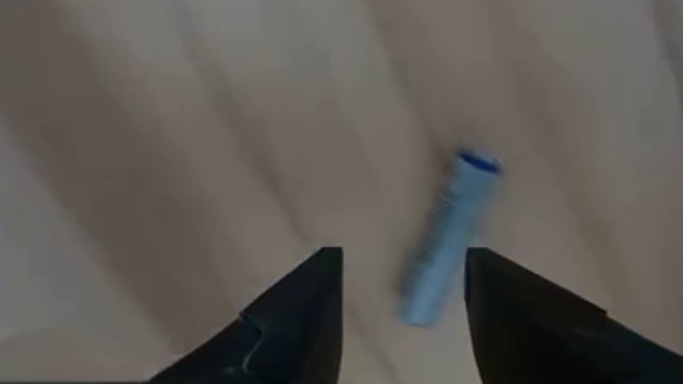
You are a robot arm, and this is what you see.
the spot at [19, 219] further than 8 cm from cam yes
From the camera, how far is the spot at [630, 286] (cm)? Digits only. 13.9
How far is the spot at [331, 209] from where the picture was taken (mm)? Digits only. 133
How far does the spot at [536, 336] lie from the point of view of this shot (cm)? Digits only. 7.3
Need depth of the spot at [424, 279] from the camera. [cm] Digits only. 13.9
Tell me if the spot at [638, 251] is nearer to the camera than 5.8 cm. no
